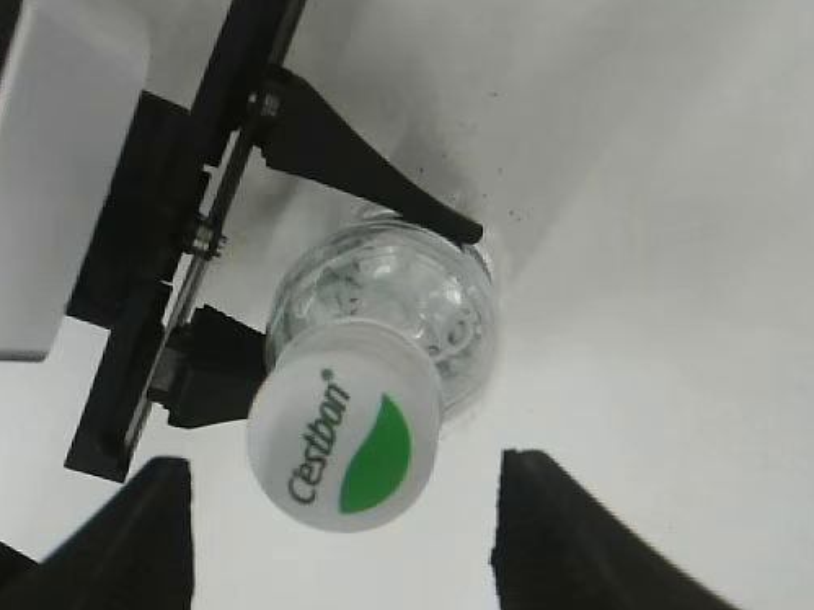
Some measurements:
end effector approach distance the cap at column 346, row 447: 1 cm
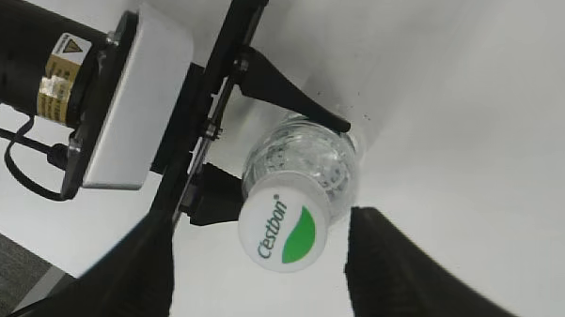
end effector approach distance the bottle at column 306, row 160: 10 cm
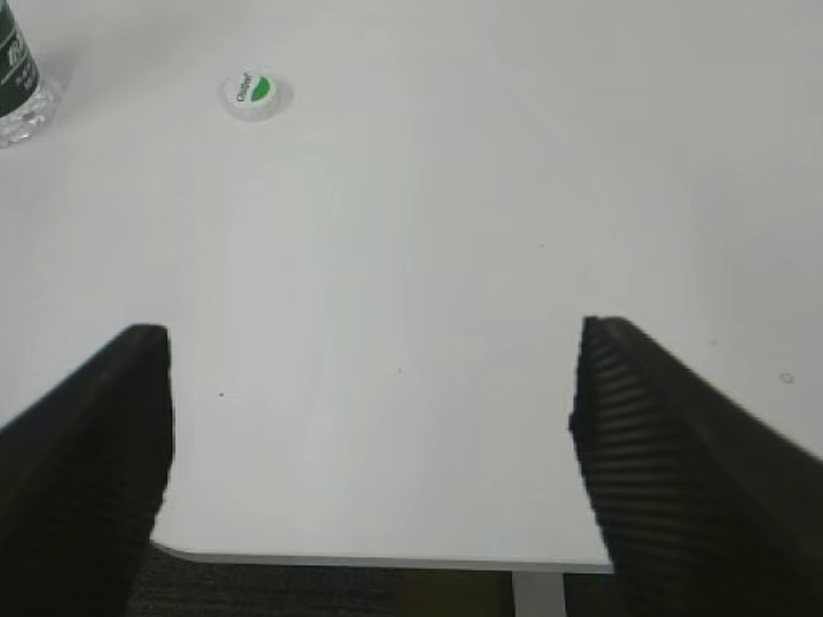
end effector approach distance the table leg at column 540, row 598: 17 cm
